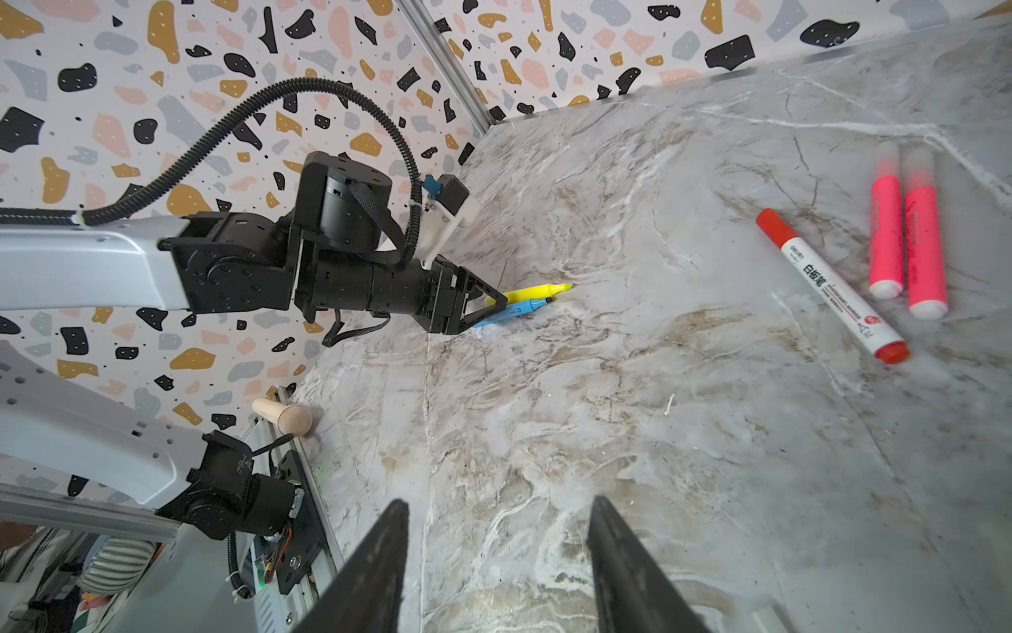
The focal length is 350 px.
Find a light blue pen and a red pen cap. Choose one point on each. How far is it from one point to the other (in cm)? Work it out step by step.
Light blue pen: at (522, 308), depth: about 42.5 cm
Red pen cap: at (771, 222), depth: about 30.1 cm
Offset across the image: about 21.4 cm
Depth offset = 42.5 - 30.1 = 12.4 cm
Total distance = sqrt(offset across the image^2 + depth offset^2) = sqrt(21.4^2 + 12.4^2) = 24.7 cm
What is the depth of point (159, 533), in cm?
63.8
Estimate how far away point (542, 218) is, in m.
0.518
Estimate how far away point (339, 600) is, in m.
0.063
